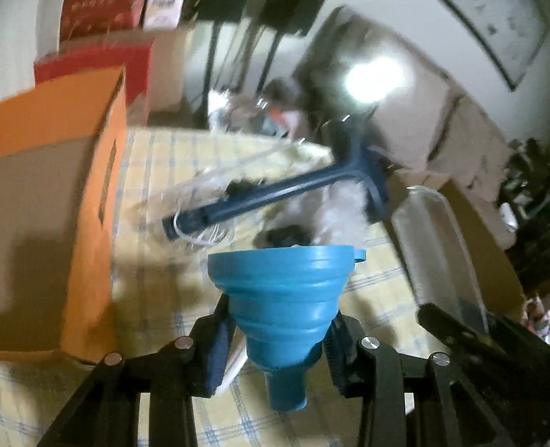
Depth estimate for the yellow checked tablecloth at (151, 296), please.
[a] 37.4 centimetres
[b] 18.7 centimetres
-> b
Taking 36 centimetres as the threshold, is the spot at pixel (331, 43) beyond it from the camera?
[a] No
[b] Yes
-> b
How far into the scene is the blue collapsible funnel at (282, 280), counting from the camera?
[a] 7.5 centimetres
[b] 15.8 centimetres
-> a
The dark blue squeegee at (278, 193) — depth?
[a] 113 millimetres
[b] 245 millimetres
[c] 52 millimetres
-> b
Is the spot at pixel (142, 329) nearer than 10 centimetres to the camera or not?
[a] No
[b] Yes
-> a
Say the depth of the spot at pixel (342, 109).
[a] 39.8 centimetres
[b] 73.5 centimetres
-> b
